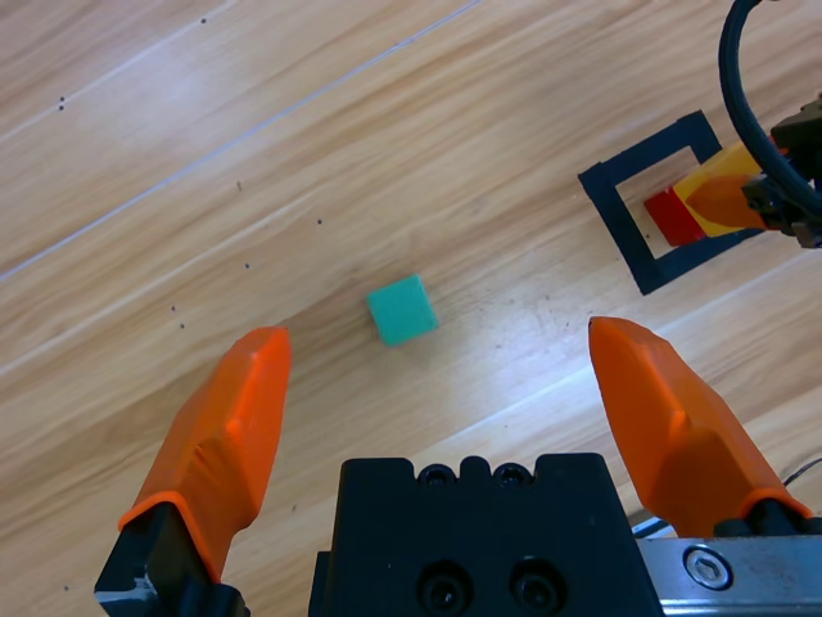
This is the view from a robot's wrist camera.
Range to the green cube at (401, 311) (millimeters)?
Somewhere near 348 mm.

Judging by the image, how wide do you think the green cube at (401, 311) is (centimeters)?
That'd be about 4.1 cm.

